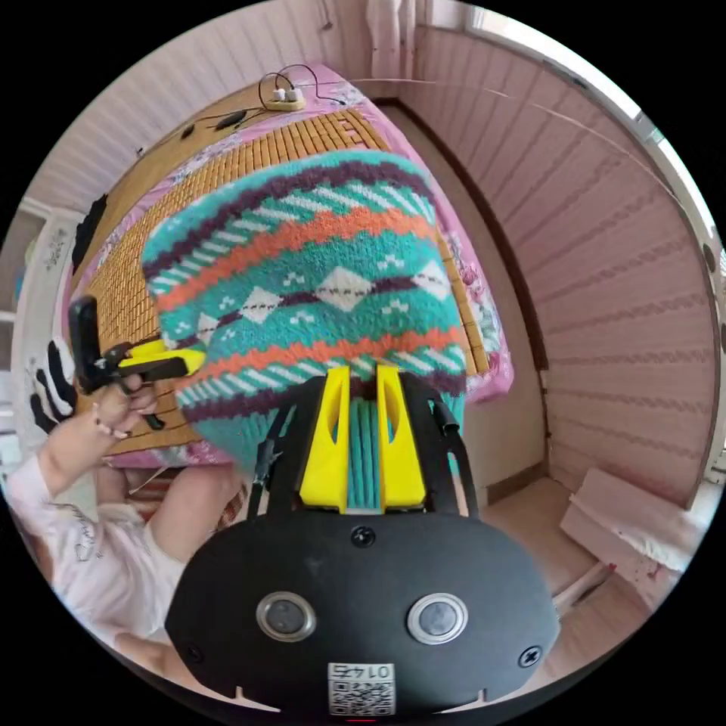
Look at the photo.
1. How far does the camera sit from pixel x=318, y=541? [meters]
0.04 m
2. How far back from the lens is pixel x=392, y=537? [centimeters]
4 cm
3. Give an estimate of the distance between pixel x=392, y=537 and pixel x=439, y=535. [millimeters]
12 mm
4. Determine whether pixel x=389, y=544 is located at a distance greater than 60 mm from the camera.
Nope
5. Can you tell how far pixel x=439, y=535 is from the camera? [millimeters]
42 mm
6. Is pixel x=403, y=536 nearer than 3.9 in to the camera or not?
Yep
